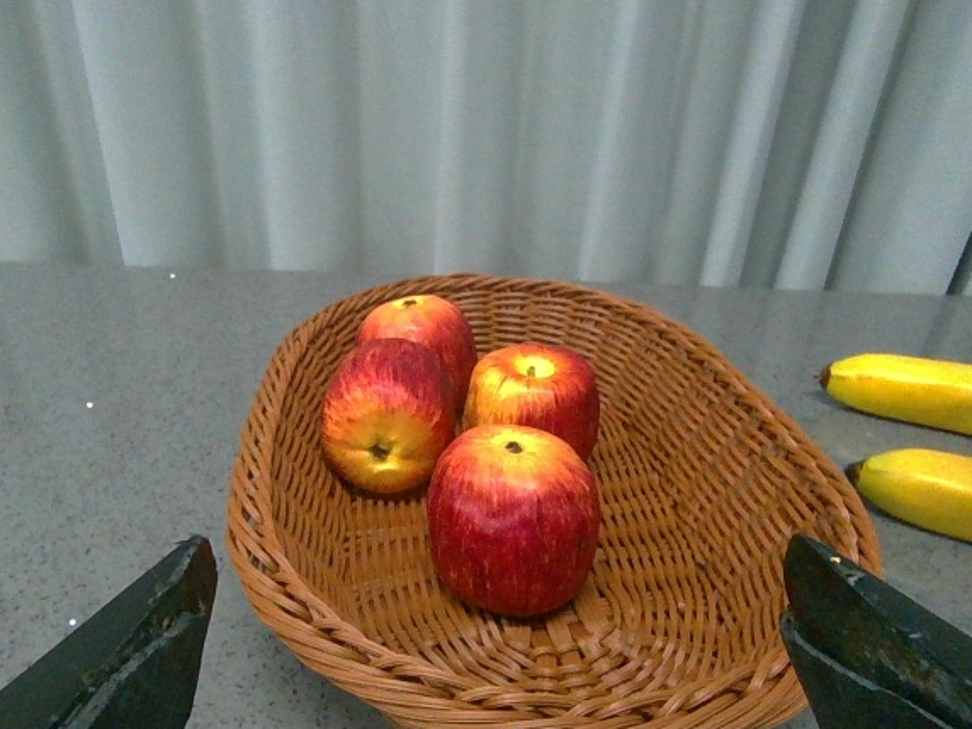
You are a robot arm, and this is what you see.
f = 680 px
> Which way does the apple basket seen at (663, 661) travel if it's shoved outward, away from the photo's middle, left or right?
Right.
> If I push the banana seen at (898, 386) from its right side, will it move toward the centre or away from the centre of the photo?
Toward the centre.
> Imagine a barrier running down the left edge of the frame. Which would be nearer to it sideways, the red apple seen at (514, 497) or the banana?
The red apple.
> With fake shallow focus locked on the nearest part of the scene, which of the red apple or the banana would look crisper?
The red apple.
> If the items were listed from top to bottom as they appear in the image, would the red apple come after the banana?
Yes.
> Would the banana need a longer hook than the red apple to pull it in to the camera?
Yes.
